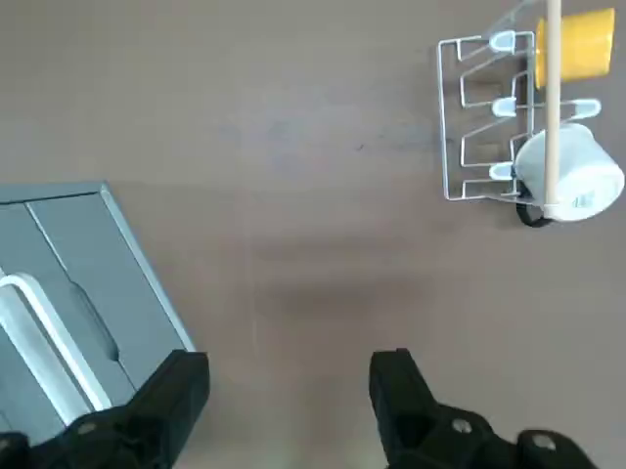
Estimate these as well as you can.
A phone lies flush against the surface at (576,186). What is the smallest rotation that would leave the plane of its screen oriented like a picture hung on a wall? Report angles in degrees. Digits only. 76
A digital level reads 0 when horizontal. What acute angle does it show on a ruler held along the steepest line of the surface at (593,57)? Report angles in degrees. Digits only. 28
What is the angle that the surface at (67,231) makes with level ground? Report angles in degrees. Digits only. 89
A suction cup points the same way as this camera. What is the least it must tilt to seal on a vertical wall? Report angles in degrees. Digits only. 80
